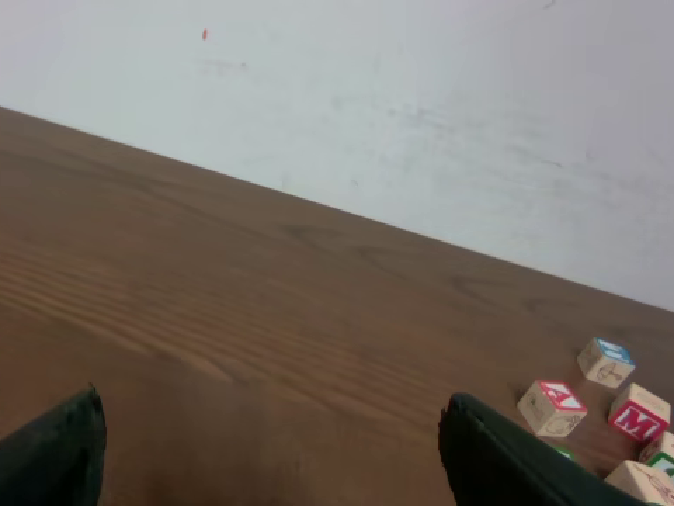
Work out how far the gripper fingertips are from the cream airplane-pictured cube at column 549, row 406.
[A] 187 mm
[B] 572 mm
[C] 327 mm
Answer: [C] 327 mm
